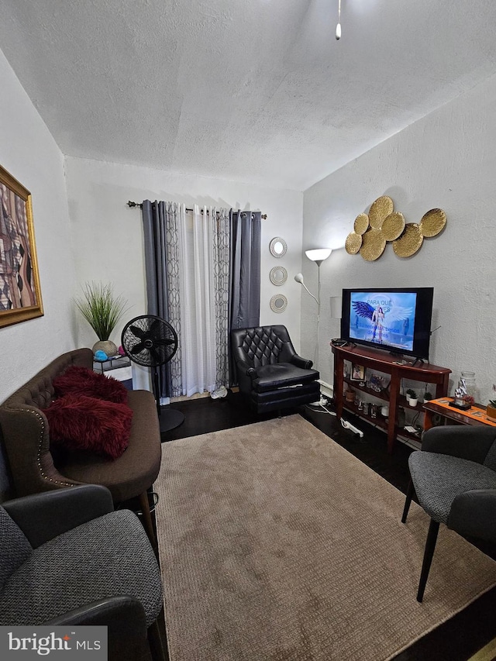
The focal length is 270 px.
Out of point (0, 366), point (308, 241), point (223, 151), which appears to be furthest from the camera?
point (308, 241)

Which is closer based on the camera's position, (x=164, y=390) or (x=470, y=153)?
(x=470, y=153)

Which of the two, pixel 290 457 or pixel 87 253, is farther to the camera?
pixel 87 253

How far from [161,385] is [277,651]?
254cm

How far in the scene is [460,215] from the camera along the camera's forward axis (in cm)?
201

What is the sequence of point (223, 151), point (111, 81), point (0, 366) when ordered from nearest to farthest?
1. point (0, 366)
2. point (111, 81)
3. point (223, 151)

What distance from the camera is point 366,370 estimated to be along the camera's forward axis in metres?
2.83

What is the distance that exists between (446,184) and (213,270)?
2.36m

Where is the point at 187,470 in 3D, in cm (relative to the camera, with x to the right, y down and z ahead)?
(-46, 108, 210)

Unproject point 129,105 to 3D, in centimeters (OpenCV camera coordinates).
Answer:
(-86, -163, 197)

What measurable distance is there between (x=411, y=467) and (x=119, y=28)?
8.83ft

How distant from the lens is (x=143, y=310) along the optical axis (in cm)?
323

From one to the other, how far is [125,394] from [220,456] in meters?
0.92

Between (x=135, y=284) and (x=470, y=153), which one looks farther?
(x=135, y=284)

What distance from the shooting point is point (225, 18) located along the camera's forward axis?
4.38 feet

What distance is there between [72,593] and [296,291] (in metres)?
3.65

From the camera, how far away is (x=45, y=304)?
6.43 feet

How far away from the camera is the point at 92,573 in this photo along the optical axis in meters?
0.87

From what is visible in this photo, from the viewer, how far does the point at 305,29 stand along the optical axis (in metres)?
1.40

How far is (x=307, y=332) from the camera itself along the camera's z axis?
391 centimetres

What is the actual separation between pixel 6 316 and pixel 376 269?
2.91 metres

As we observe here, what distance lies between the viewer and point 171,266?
318 cm

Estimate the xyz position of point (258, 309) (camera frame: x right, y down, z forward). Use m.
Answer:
(0.14, -0.28, 3.65)
